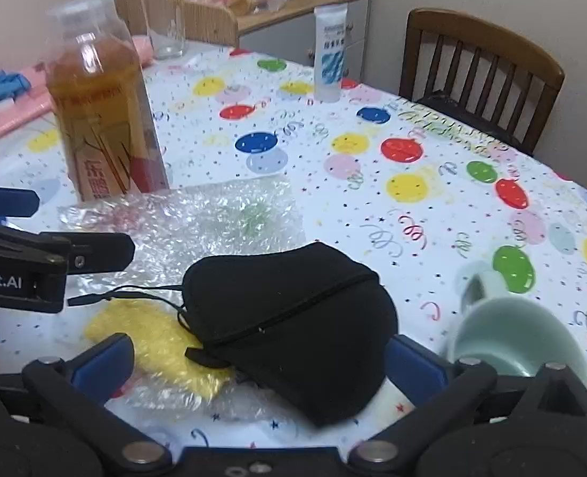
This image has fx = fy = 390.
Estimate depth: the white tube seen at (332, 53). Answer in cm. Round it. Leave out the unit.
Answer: 43
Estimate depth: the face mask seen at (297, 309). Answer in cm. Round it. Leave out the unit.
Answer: 22
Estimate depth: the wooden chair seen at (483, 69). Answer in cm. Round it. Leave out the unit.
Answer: 93
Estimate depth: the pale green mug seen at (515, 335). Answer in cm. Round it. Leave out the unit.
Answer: 19
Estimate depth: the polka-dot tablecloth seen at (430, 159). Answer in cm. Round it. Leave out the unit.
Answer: 40
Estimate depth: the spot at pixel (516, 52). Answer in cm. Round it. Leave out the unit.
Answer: 81
